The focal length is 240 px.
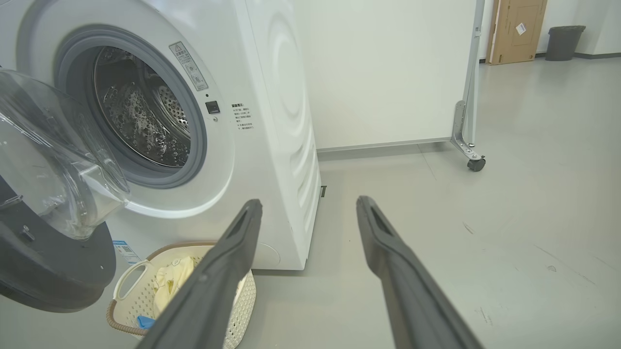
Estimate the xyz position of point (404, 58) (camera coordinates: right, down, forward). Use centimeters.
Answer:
(36.9, -44.0, 92.0)

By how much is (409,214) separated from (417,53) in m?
0.606

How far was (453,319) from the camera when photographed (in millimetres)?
61

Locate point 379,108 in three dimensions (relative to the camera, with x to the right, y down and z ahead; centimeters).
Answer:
(30.1, -27.6, 102.5)

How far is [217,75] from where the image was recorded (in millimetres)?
388

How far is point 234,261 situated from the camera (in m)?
0.080

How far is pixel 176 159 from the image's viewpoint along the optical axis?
594mm

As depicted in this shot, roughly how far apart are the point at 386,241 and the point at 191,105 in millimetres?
447

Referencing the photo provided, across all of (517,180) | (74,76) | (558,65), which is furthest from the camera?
(558,65)

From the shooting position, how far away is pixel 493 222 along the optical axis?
69.2 centimetres

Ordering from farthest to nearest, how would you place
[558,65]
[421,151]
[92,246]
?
[558,65] > [421,151] > [92,246]

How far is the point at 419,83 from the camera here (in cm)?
95.8

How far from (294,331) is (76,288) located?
40.5 centimetres

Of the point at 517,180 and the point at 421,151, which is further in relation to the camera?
the point at 421,151

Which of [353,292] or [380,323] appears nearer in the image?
[380,323]

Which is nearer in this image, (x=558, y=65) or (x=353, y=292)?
(x=353, y=292)

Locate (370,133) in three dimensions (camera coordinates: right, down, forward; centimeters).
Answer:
(28.1, -18.1, 108.5)

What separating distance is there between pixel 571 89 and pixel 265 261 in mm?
2207

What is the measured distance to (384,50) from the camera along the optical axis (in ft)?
2.992

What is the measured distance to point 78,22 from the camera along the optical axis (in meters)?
0.388

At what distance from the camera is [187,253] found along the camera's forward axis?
2.044 feet

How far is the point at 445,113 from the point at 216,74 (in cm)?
96.2

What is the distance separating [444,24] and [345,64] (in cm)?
37.5
